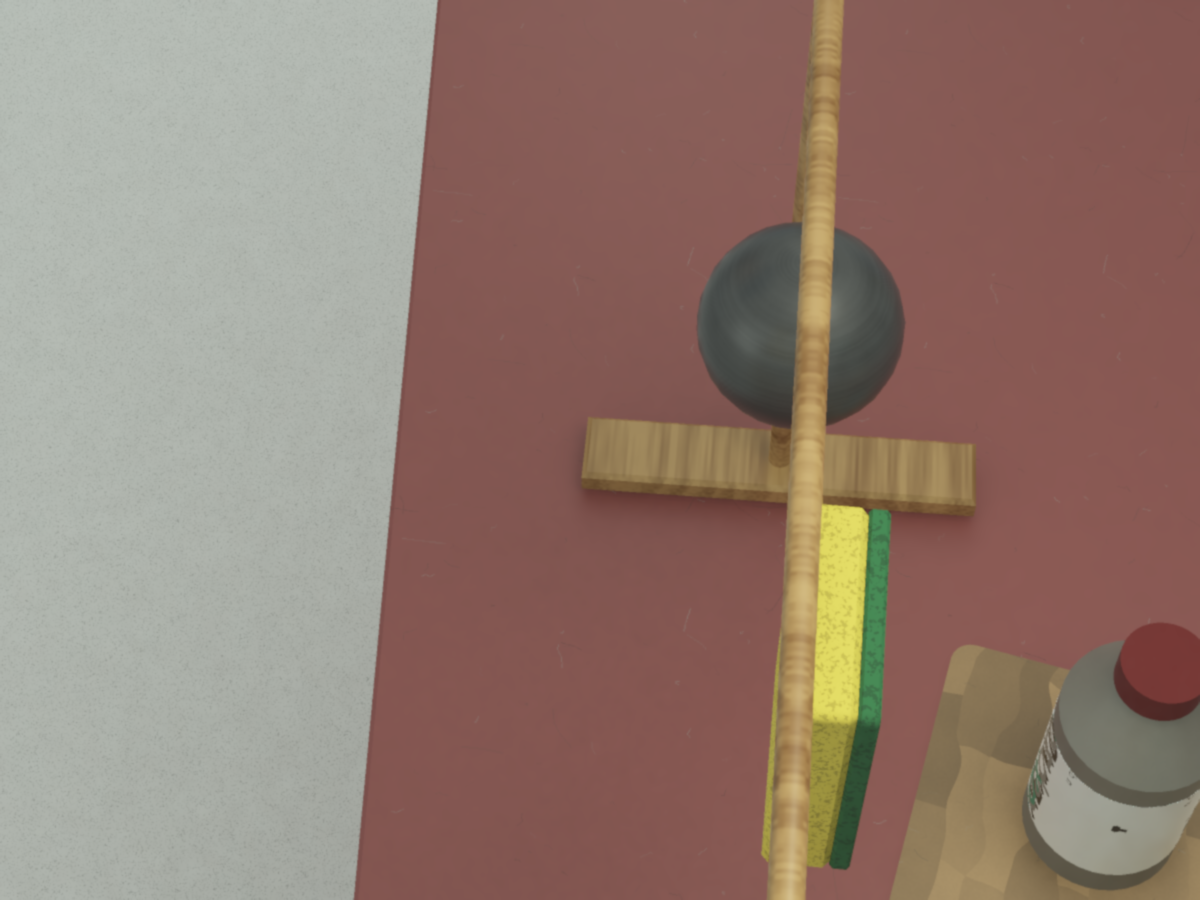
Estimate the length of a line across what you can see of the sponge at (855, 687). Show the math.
True size ≈ 1.8 cm
Edges: (814, 686), (882, 689)
Apparent size = √((882 − 814)² + (689 − 686)²) = 68 px
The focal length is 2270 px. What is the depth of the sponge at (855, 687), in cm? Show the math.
Depth = focal length × true size ÷ apparent size = 2270 × 1.8 ÷ 68 = 60.1 cm
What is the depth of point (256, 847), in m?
1.673
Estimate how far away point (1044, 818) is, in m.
0.824
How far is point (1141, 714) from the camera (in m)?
0.752
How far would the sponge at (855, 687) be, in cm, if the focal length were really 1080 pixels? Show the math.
Depth = focal length × true size ÷ apparent size = 1080 × 1.8 ÷ 68 = 28.6 cm
